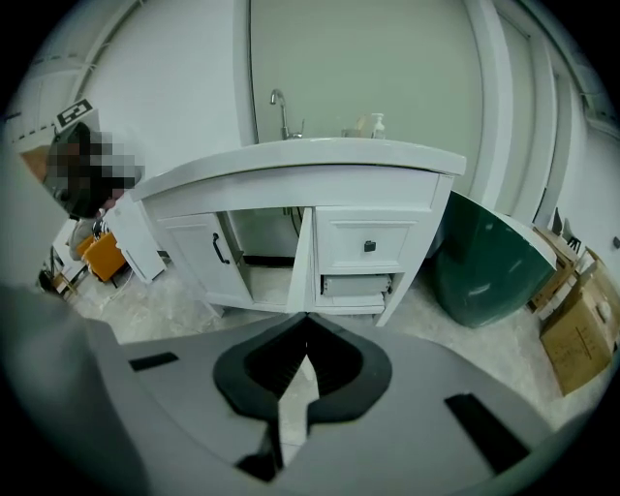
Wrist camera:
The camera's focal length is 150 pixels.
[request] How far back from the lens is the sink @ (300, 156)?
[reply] The distance between the lens and the sink @ (300, 156) is 10.2 inches.
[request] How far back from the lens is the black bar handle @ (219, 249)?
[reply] The distance between the lens and the black bar handle @ (219, 249) is 17.2 inches.
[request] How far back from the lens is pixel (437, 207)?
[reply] The distance between the lens and pixel (437, 207) is 11.7 inches.
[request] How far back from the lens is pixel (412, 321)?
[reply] The distance between the lens and pixel (412, 321) is 26.1 inches.
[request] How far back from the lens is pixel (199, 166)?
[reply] The distance between the lens and pixel (199, 166) is 10.4 inches.
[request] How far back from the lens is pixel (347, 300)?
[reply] The distance between the lens and pixel (347, 300) is 23.0 inches.
